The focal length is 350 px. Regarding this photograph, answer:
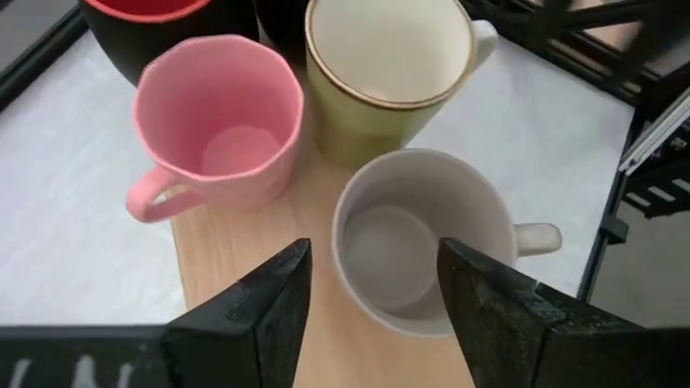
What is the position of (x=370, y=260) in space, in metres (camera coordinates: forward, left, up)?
(0.272, -0.017, -0.049)

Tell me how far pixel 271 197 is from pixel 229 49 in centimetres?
10.4

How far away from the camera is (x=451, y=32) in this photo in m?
0.197

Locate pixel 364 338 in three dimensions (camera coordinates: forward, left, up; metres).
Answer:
(0.259, -0.013, -0.106)

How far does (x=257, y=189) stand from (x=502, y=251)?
0.148 metres

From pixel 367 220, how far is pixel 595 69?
499 mm

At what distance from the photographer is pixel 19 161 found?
0.398 metres

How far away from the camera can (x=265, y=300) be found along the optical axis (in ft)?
0.218

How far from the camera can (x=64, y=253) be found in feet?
1.240

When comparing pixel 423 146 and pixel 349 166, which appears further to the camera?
pixel 423 146

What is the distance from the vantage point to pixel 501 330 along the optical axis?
0.073 meters

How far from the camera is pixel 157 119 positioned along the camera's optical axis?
19.7cm

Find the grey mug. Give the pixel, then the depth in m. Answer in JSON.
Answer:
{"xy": [419, 243], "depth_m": 0.280}

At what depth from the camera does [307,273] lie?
0.094m

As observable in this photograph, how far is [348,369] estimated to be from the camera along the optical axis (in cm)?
25.3

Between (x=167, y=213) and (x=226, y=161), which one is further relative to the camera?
(x=226, y=161)

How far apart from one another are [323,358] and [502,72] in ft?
1.588

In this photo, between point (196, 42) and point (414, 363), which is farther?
point (414, 363)
